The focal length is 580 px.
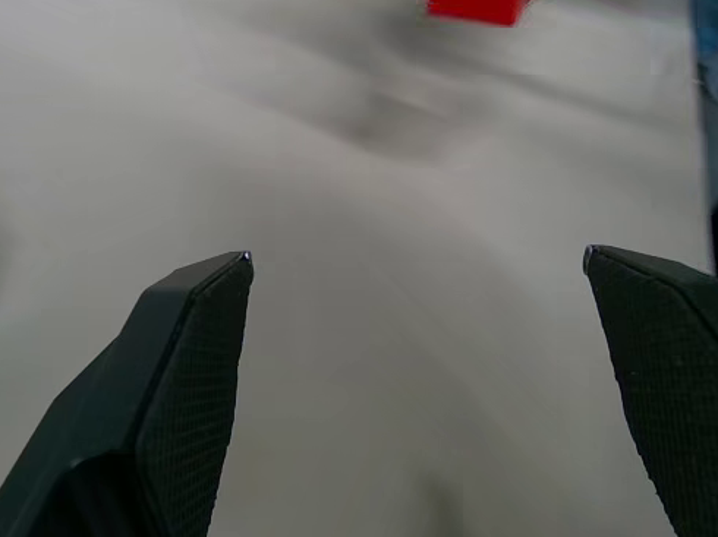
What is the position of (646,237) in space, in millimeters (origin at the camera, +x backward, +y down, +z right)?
(-206, -11, 104)

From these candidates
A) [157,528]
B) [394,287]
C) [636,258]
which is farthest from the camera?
[394,287]

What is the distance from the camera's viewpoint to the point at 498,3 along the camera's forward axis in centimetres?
18.3

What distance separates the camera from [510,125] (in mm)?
244

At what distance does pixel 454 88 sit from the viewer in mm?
258

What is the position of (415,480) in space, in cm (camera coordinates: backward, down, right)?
(-14.1, 5.1, 1.4)

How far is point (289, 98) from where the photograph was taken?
9.73 inches

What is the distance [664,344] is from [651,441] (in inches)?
0.56

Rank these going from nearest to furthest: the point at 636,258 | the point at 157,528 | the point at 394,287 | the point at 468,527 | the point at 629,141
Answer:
the point at 157,528
the point at 636,258
the point at 468,527
the point at 394,287
the point at 629,141

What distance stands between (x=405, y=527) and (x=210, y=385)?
7.6cm

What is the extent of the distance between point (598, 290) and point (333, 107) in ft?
0.566

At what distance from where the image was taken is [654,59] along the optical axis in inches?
11.37

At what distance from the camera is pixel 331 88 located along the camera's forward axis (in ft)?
0.830

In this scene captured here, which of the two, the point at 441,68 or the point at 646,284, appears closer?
the point at 646,284

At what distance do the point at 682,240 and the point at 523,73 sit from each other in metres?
0.111

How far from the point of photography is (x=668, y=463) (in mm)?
76

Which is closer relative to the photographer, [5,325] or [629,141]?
[5,325]

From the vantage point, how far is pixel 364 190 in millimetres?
214

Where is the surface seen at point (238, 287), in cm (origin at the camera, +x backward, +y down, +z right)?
(-9.6, 0.3, -2.0)

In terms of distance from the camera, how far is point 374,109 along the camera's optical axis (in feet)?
0.805

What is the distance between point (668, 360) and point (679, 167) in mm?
191

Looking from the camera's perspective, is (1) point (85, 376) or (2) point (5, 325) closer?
(1) point (85, 376)
